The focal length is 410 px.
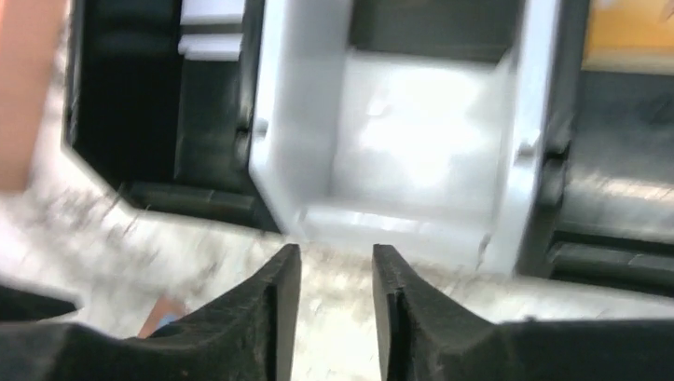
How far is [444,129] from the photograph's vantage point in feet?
0.756

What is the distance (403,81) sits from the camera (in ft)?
0.781

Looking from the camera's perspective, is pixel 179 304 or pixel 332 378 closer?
pixel 332 378

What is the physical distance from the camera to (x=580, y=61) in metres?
0.138

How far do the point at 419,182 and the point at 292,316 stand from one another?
13.2 centimetres

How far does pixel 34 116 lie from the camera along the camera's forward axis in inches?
13.55

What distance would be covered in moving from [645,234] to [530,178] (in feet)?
0.342

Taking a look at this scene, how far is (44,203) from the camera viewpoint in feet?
1.143

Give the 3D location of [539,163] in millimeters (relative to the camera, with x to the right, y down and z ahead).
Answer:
(73, -10, 143)

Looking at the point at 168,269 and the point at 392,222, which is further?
the point at 168,269

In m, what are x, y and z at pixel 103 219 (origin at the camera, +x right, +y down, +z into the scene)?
(-0.183, 0.023, 0.325)

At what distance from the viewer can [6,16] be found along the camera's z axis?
1.011 ft

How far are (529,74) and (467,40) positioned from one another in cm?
8.5

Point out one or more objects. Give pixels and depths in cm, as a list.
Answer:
- black-and-white tray (397, 223): 21.0 cm

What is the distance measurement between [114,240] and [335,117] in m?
0.205

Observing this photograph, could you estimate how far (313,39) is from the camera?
0.207m

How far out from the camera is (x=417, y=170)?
0.236 meters

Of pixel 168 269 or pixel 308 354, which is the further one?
pixel 168 269
